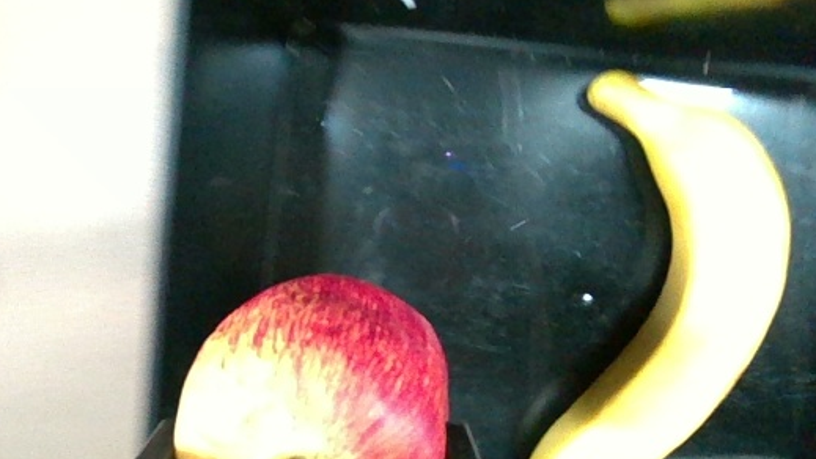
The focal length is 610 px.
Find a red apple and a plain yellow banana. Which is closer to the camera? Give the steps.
Red apple: pixel (313, 412), depth: about 13.1 cm
Plain yellow banana: pixel (702, 334), depth: about 23.3 cm
Compare the depths: 13.1 < 23.3
Answer: red apple
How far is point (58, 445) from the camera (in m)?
0.349
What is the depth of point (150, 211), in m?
0.316
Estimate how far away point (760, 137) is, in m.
0.255
